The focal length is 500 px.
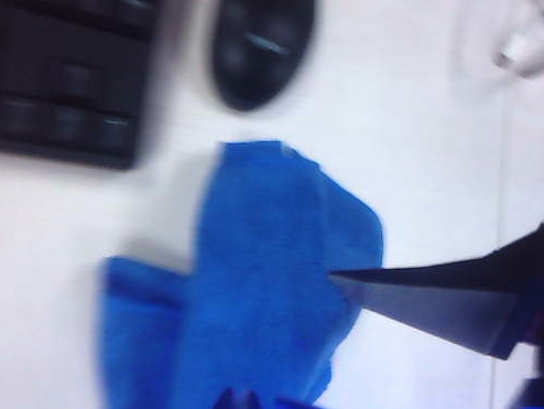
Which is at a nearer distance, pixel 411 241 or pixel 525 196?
pixel 411 241

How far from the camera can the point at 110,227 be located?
0.264 m

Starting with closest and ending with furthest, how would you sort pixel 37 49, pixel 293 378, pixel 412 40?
pixel 37 49
pixel 293 378
pixel 412 40

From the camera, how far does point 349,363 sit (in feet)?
1.041

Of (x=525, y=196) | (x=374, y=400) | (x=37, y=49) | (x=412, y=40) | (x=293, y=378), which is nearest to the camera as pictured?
(x=37, y=49)

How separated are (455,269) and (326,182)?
13.9 cm

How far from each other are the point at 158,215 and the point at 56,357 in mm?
84

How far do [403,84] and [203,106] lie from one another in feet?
0.512

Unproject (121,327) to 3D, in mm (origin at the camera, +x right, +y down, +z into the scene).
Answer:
(-72, 59, 244)

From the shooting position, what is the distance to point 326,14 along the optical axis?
13.39 inches

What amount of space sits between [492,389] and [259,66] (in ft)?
0.945

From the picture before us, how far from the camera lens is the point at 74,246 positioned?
10.07 inches

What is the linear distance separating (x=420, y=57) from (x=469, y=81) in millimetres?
51

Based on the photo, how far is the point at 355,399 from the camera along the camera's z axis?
0.317 meters

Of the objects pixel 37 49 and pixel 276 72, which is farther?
pixel 276 72

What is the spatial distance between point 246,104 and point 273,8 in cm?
5.7

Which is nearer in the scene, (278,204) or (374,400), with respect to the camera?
(278,204)

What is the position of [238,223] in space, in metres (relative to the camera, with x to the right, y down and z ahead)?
(-0.019, 0.011, 0.284)

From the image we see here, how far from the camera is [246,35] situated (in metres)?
0.275

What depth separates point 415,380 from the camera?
0.338m

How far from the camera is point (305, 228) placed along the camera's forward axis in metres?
0.297

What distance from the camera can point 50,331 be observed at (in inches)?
9.71

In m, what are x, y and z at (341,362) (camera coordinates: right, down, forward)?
(0.044, 0.099, 0.315)
